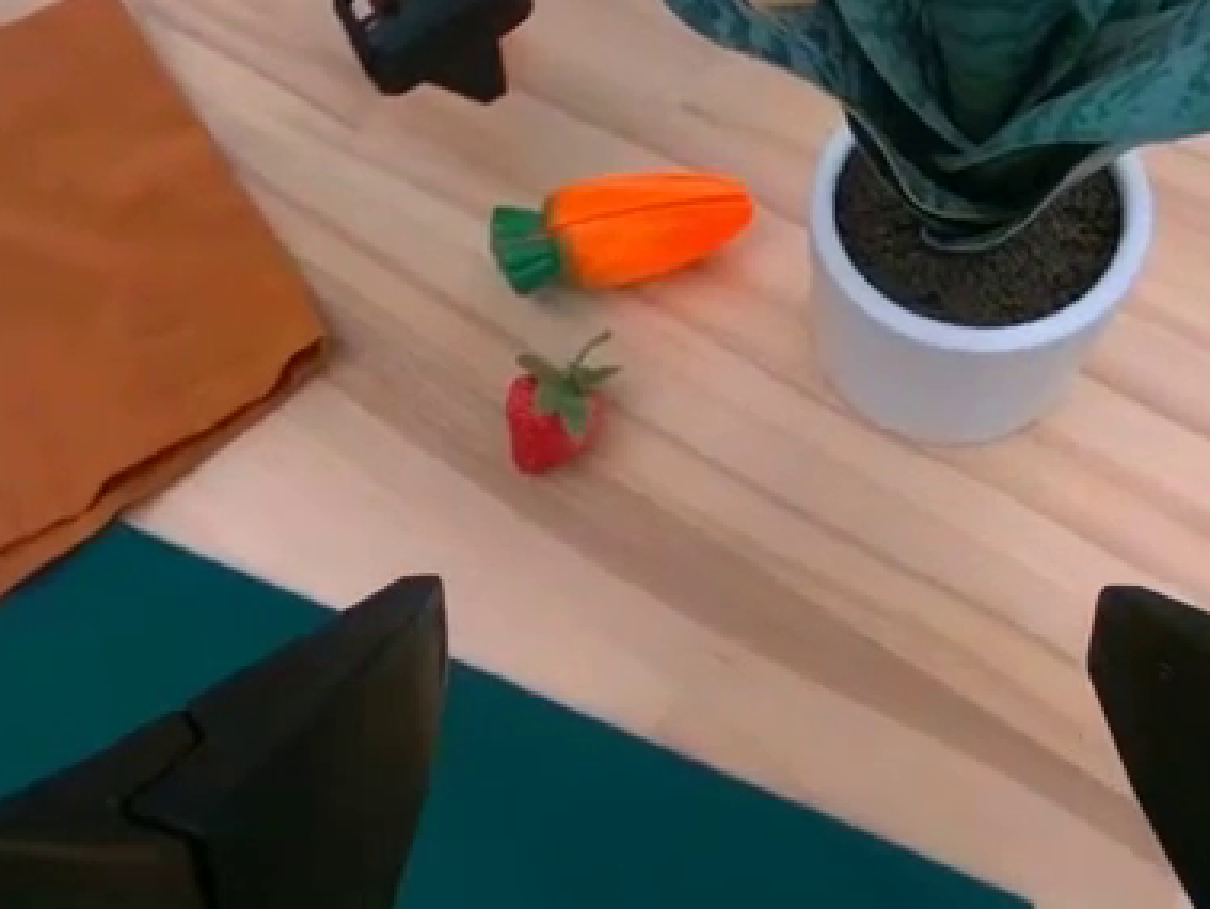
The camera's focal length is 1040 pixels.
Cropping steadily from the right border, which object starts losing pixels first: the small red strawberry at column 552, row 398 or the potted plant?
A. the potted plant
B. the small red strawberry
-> A. the potted plant
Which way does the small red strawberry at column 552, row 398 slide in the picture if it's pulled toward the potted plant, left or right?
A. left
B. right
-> B. right
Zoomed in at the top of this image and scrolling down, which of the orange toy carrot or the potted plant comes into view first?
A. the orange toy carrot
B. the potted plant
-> B. the potted plant
